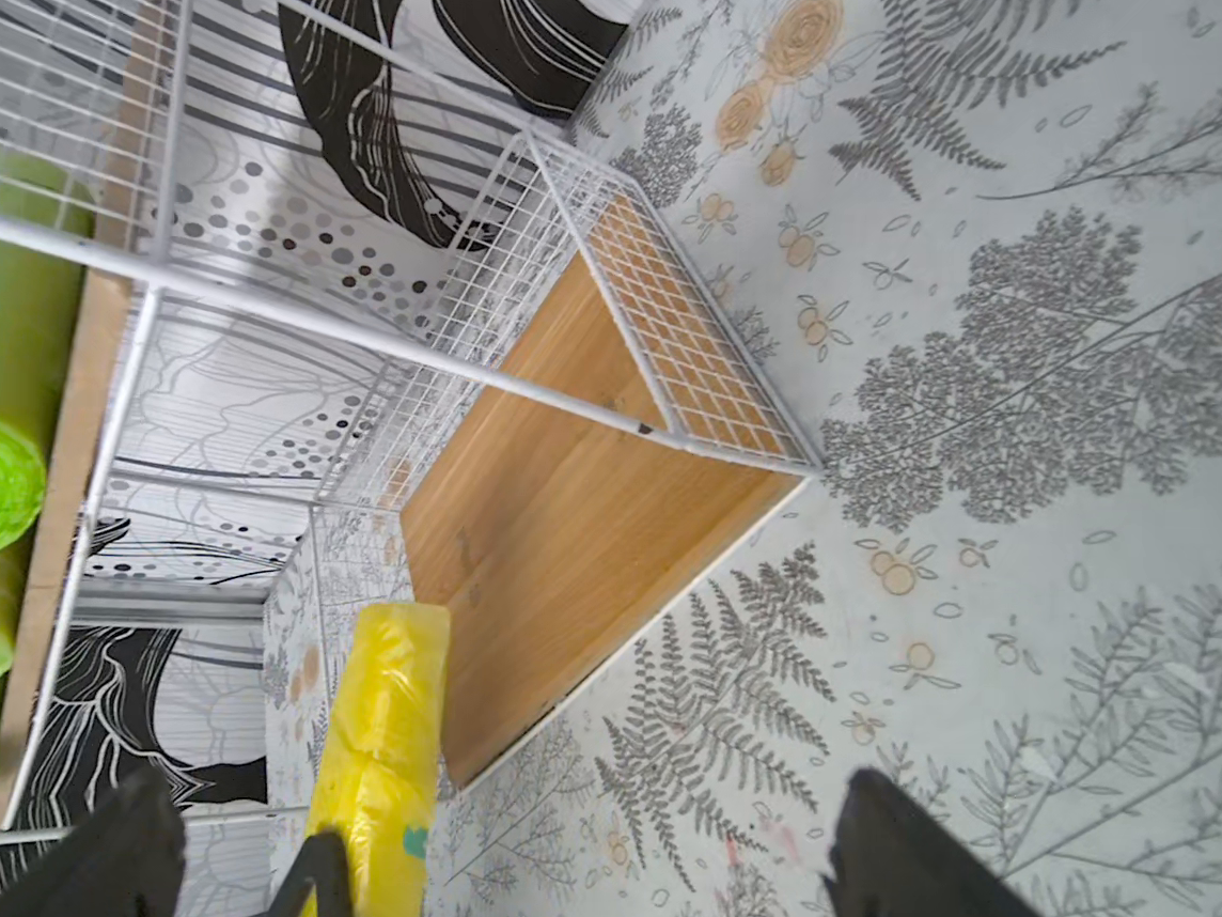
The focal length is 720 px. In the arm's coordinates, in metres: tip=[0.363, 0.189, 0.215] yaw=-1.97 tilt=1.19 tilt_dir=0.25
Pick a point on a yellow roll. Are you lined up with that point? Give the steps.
Yellow roll: at (377, 775)
Going straight down, the gripper lands at: (1115, 753)
Error right in the picture ~ -0.259 m
Error up in the picture ~ -0.020 m
Picture right, in the arm's axes = (cos(yaw), sin(yaw)) = (cos(-1.97), sin(-1.97)) = (-0.389, -0.921)
Picture up, in the arm's axes = (-sin(yaw), cos(yaw)) = (0.921, -0.389)
Move = error right * picture right + error up * picture up = -0.259 * (-0.389, -0.921) + (-0.020) * (0.921, -0.389) = (0.082, 0.246) m
Target = tip + move = (0.363, 0.189) + (0.082, 0.246) = (0.445, 0.435) m
Distance to move = sqrt(0.082**2 + 0.246**2) = 0.259 m
Lined up (within 0.02 m)? 0.259 >= 0.02, so no
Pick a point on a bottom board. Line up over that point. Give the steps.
Bottom board: at (562, 521)
Going straight down, the gripper lands at: (1115, 753)
Error right in the picture ~ -0.216 m
Error up in the picture ~ 0.095 m
Picture right, in the arm's axes = (cos(yaw), sin(yaw)) = (cos(-1.97), sin(-1.97)) = (-0.389, -0.921)
Picture up, in the arm's axes = (-sin(yaw), cos(yaw)) = (0.921, -0.389)
Move = error right * picture right + error up * picture up = -0.216 * (-0.389, -0.921) + 0.095 * (0.921, -0.389) = (0.172, 0.162) m
Target = tip + move = (0.363, 0.189) + (0.172, 0.162) = (0.535, 0.351) m
Distance to move = sqrt(0.172**2 + 0.162**2) = 0.236 m
Lined up before moving (within 0.02 m)? 0.236 >= 0.02, so no
